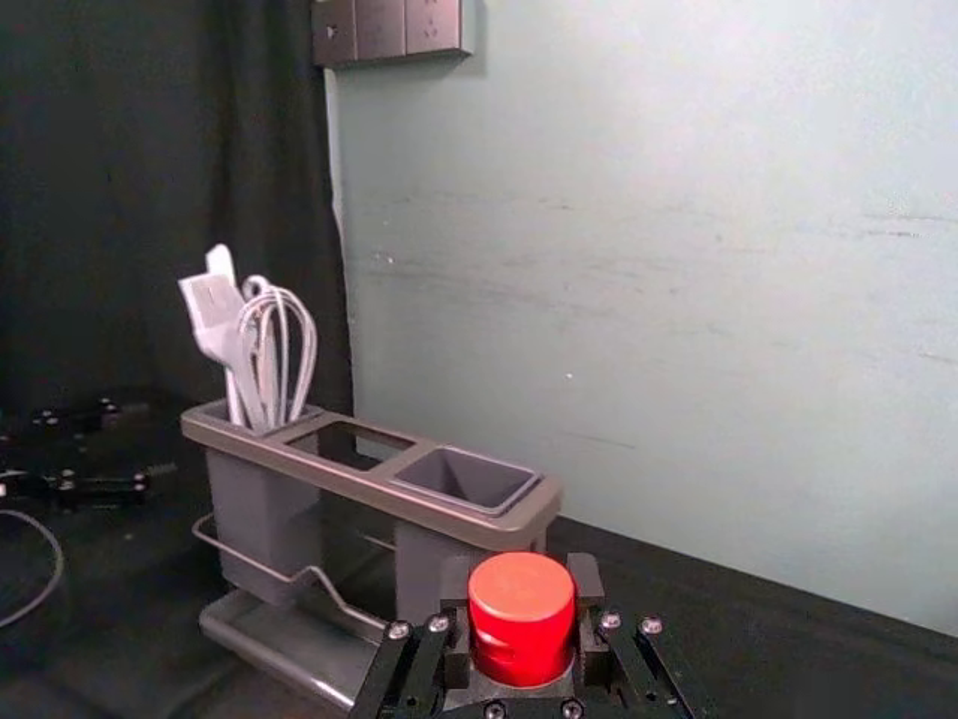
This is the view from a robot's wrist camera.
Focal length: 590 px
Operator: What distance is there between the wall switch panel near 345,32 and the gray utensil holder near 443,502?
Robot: The distance is about 82.6cm.
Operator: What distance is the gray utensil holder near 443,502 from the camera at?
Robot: Roughly 27.1cm.
